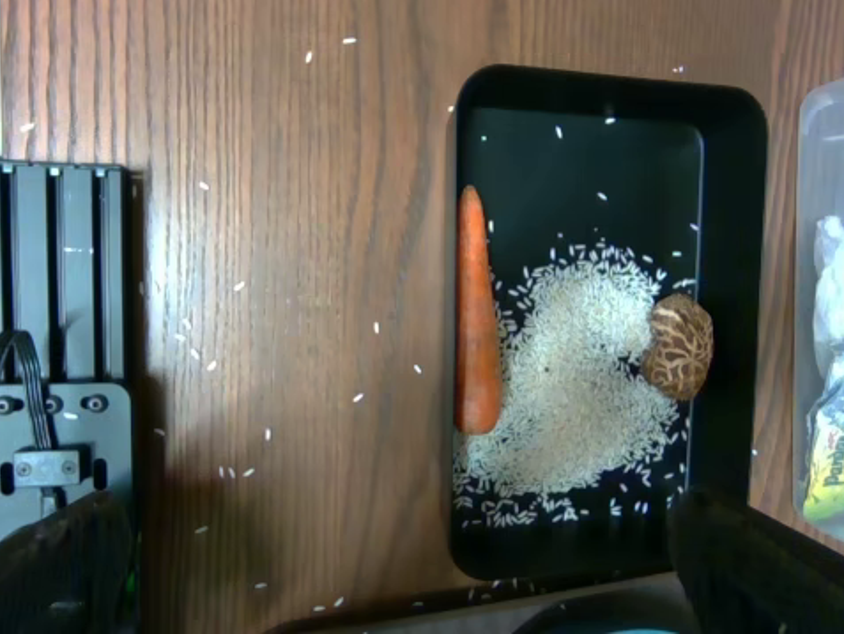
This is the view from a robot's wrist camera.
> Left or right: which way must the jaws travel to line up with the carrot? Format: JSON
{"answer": "right"}
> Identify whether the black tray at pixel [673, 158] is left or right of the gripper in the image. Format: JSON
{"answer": "right"}
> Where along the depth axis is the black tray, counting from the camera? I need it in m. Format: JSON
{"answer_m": 0.354}
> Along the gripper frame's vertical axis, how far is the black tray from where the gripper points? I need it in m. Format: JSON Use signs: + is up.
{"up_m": 0.005}
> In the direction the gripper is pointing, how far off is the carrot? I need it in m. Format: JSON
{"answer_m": 0.206}
